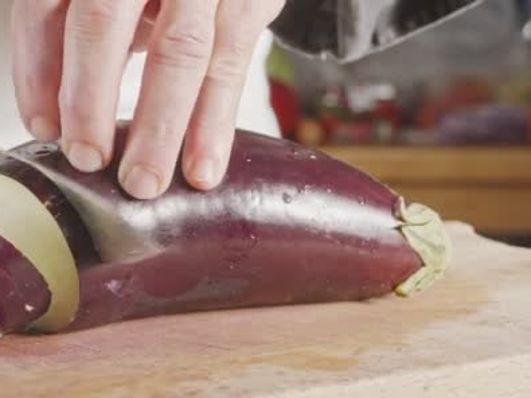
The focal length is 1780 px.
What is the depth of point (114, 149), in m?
0.670
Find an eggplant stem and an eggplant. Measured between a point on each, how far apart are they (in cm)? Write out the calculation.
Eggplant stem: at (424, 245), depth ≈ 72.8 cm
Eggplant: at (176, 233), depth ≈ 68.0 cm
Difference in the image plane ≈ 10.3 cm
Depth difference = 72.8 − 68.0 = 4.8 cm
Straight-line distance = √(difference in the image plane² + depth difference²) = √(10.3² + 4.8²) = 11.4 cm
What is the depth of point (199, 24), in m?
0.651
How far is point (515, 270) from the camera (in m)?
0.759
